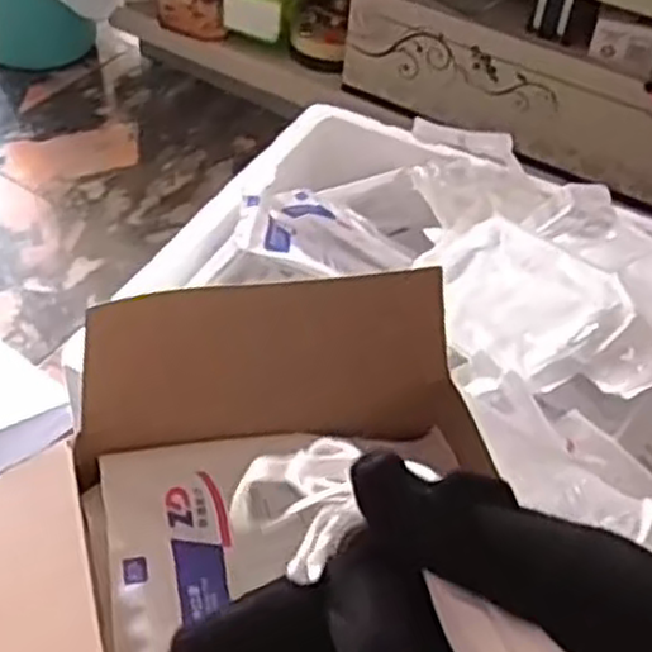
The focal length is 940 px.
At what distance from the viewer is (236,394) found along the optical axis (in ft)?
1.463

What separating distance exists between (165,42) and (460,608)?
132.1 centimetres

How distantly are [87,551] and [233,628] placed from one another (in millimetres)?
146

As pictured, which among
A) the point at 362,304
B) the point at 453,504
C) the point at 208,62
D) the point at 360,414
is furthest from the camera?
the point at 208,62

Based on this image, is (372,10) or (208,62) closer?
(372,10)

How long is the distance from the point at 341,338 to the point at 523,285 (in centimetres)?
34.7

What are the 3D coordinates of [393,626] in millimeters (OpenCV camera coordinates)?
(17, 78, 262)

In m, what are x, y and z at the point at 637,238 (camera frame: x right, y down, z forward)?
(0.251, -0.072, 0.771)

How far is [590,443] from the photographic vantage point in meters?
0.680

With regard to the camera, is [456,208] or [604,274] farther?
[456,208]

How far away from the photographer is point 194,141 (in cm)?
138.4

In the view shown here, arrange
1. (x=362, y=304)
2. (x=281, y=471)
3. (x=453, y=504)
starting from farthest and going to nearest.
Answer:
(x=362, y=304) → (x=281, y=471) → (x=453, y=504)

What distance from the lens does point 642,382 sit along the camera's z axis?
68.6cm

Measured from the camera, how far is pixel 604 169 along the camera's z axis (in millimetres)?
1196

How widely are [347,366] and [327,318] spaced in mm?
40

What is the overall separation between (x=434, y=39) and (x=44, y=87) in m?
0.659

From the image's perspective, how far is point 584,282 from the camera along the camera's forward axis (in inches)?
29.28

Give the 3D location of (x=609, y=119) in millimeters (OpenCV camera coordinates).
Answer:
(348, -254, 1152)

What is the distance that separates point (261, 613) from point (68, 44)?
4.434 feet

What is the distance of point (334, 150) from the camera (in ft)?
3.309

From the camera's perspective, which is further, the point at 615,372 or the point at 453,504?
the point at 615,372

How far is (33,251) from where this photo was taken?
1.208 m

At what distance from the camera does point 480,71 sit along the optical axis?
1189mm
